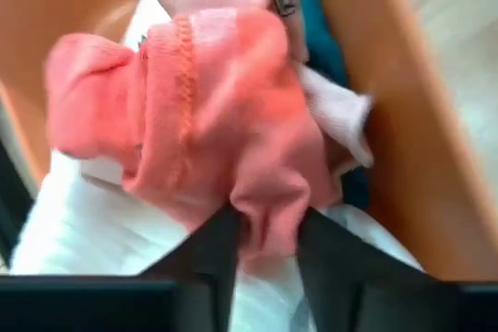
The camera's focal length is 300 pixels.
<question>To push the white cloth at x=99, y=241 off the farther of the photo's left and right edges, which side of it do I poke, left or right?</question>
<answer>left</answer>
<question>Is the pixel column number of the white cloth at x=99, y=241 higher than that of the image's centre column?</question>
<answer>no</answer>
